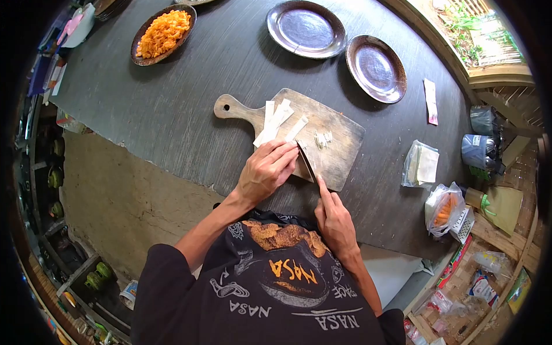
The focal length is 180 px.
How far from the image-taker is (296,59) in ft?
1.101

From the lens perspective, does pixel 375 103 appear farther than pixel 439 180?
No

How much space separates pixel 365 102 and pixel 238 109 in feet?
0.976

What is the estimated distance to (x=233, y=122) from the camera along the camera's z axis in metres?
0.350

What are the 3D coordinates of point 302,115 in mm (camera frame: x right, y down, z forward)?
(53, -115, 348)

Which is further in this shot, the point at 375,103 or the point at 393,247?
the point at 393,247

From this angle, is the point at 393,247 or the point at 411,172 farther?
the point at 393,247

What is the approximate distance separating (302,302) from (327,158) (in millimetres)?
285

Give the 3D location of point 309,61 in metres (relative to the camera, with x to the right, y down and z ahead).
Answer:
(0.075, -0.250, 0.340)

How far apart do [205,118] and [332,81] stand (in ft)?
0.949

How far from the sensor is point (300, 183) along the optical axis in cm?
39.1

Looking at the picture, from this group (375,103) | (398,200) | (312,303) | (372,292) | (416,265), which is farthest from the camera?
(416,265)

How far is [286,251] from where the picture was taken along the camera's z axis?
24.3cm

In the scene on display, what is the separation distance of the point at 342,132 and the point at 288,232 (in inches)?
9.39

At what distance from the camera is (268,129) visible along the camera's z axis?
1.125 feet

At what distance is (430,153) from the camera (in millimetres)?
386

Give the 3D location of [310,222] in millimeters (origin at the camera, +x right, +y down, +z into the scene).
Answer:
(80, 117, 405)

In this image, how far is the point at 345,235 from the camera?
318mm

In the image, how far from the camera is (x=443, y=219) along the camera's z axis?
393 mm

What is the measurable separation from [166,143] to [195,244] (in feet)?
0.752

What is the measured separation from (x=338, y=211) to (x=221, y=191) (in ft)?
0.810

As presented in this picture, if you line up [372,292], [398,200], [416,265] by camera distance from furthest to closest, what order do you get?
[416,265], [398,200], [372,292]

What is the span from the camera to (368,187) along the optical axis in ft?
1.351
